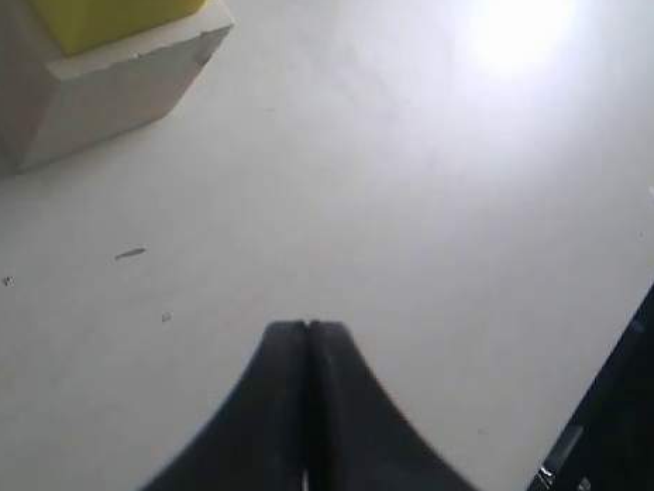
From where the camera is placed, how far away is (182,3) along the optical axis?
248 millimetres

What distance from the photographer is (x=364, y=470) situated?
0.076 metres

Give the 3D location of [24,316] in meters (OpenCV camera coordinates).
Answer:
(-0.119, 0.028, 0.275)

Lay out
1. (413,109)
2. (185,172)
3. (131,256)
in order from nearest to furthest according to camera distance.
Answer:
1. (131,256)
2. (185,172)
3. (413,109)

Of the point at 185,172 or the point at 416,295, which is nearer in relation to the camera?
the point at 185,172

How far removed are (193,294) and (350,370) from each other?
0.225 metres

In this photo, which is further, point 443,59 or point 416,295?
point 443,59

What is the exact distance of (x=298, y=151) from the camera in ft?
1.219

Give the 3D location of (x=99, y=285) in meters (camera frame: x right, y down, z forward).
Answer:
(-0.096, 0.017, 0.294)

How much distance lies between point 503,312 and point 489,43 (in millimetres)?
201

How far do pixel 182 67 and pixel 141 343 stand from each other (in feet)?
0.386

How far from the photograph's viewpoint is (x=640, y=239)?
20.02 inches

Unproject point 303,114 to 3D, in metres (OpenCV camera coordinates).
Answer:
(-0.013, -0.073, 0.382)

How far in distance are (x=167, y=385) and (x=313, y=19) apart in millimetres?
233

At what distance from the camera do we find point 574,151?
0.502 m

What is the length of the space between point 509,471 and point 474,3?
317 millimetres

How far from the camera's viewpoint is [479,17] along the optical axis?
1.633 ft

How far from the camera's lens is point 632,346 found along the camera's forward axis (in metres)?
0.472

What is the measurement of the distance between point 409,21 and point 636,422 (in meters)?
0.295

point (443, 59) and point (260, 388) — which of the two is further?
point (443, 59)

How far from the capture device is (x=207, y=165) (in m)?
0.340

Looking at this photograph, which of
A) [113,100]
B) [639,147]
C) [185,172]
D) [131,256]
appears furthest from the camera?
[639,147]

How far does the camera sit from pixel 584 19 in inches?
22.44
